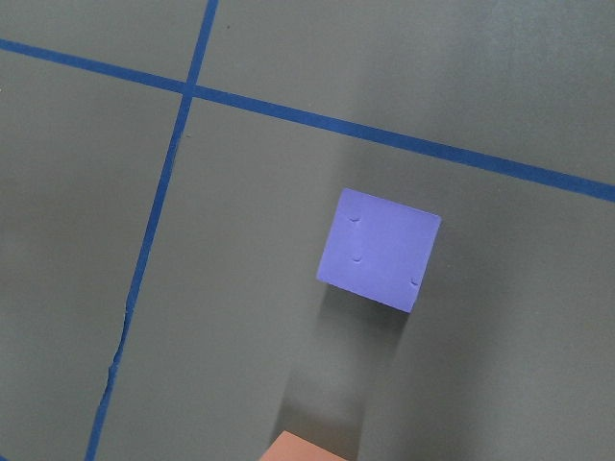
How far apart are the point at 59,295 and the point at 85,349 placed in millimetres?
57

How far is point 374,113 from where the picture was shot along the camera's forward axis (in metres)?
0.33

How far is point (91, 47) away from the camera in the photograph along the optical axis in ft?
1.34

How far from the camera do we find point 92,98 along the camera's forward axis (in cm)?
40.8

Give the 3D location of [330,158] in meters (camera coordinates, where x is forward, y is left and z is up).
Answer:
(0.341, -0.017, 0.054)

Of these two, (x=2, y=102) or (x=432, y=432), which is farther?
(x=2, y=102)

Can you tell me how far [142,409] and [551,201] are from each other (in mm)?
368

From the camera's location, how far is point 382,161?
1.080 feet

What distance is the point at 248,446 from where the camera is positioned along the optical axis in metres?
0.36

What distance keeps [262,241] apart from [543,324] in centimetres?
21.0

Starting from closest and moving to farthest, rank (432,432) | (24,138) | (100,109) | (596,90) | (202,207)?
(596,90)
(432,432)
(202,207)
(100,109)
(24,138)

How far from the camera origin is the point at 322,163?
343mm

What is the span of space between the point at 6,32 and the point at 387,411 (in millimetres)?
503

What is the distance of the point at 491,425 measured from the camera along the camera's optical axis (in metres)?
0.31

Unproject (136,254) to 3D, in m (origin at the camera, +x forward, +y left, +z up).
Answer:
(0.393, 0.151, -0.023)

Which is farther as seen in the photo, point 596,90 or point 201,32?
point 201,32

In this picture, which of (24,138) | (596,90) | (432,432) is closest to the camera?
(596,90)

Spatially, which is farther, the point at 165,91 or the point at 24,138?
the point at 24,138

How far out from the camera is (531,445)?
299 millimetres

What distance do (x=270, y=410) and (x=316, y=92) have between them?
0.834ft

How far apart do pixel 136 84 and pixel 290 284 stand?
8.87 inches

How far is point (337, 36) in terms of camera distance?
34.0 centimetres

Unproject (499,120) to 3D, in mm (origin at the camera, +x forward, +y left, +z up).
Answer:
(306, -132, 75)
